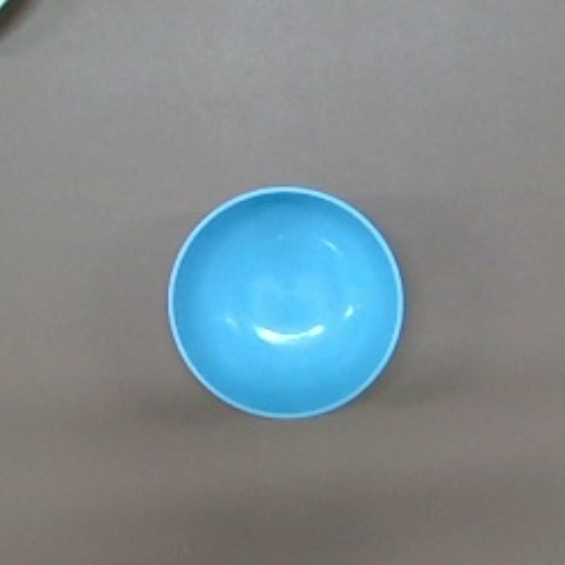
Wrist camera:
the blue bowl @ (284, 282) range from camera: 21.5 in.
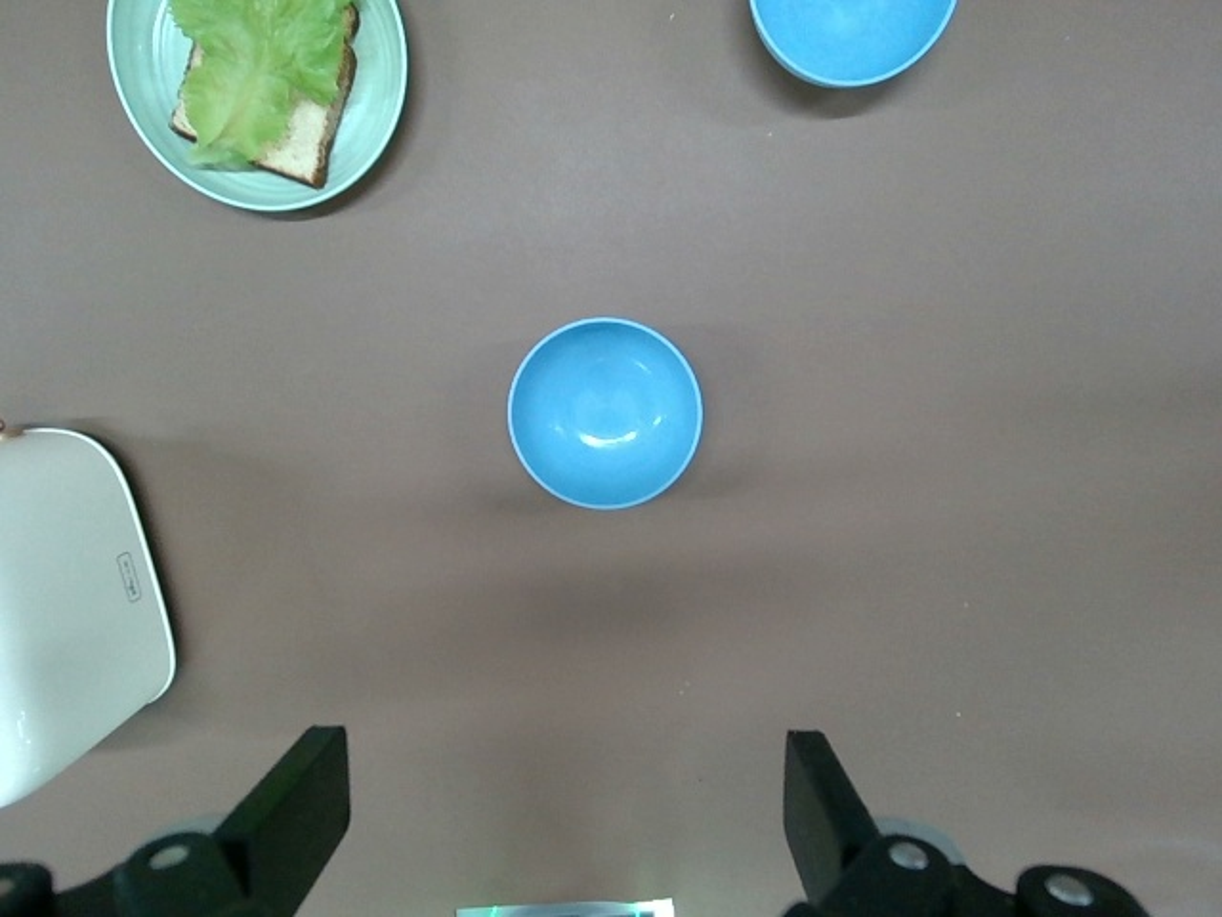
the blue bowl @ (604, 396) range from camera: 21.5 in.
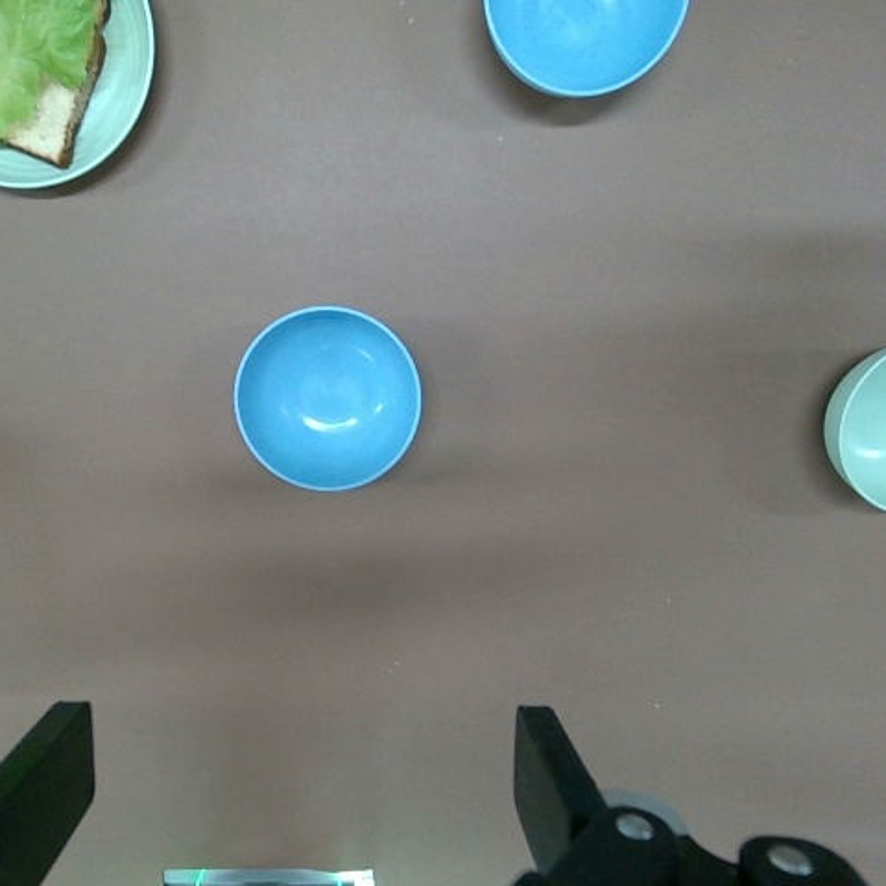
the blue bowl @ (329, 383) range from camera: 21.5 in.
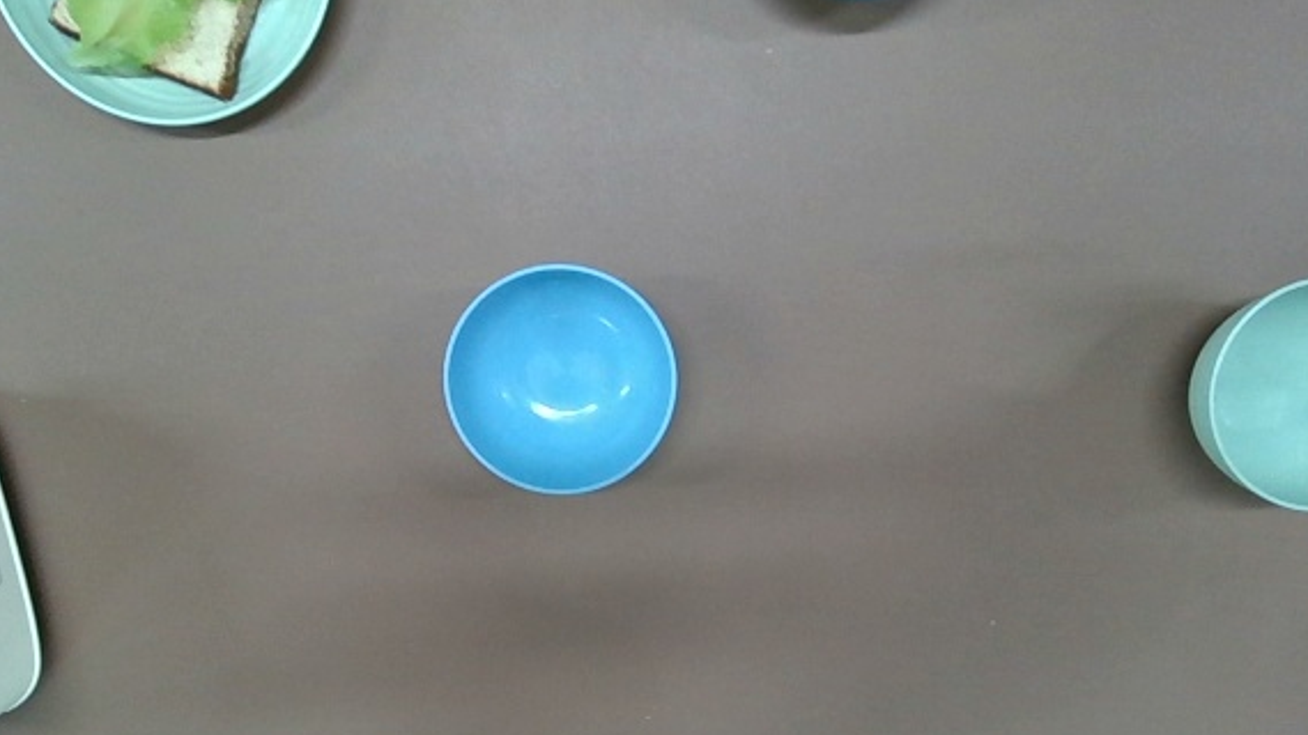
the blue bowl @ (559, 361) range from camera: 21.5 in.
